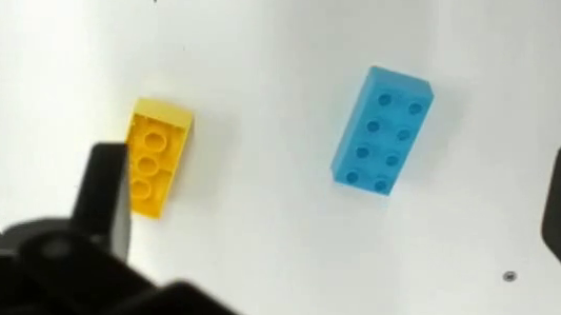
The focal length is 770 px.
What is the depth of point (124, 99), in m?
0.434
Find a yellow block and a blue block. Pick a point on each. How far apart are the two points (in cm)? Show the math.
Yellow block: pixel (161, 122), depth ≈ 41.8 cm
Blue block: pixel (395, 101), depth ≈ 39.3 cm
Gap across the image ≈ 12.0 cm
Depth gap = 41.8 - 39.3 = 2.5 cm
Straight-line distance = √(gap across the image² + depth gap²) = √(12.0² + 2.5²) = 12.3 cm
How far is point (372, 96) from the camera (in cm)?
39.4
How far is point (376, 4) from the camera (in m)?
0.392
